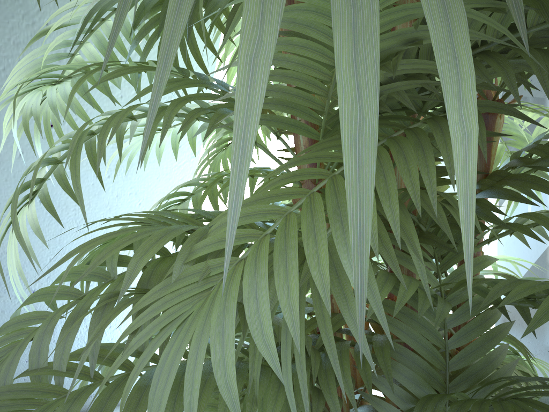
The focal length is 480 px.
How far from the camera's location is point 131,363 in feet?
1.20

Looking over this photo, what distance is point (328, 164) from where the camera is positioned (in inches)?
19.4

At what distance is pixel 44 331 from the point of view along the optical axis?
36 centimetres

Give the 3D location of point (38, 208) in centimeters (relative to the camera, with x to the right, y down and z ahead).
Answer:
(-68, 1, 137)

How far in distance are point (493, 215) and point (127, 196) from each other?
48.0 inches

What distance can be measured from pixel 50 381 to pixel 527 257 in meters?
1.69

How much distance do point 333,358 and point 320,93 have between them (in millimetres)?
200

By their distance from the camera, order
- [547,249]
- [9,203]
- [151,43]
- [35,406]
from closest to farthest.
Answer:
[35,406] < [9,203] < [151,43] < [547,249]

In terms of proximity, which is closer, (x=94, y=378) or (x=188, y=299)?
(x=188, y=299)

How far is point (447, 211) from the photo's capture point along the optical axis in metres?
0.46

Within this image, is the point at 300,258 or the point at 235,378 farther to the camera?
the point at 300,258

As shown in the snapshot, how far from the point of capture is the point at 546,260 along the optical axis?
5.33 ft

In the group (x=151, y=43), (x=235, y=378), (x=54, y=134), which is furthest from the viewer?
(x=54, y=134)

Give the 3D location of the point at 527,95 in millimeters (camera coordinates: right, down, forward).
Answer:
(881, -384, 1657)

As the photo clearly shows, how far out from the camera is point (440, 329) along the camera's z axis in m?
0.45

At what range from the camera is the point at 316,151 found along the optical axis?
38 cm

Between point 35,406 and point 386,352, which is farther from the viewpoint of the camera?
point 386,352

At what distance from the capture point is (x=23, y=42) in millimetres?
1068

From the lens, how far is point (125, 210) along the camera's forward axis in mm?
1490

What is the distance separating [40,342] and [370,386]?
10.3 inches

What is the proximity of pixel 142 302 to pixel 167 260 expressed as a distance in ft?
0.32

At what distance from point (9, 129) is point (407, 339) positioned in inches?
22.6

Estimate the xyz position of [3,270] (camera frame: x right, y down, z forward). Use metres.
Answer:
(-0.84, 0.20, 1.48)
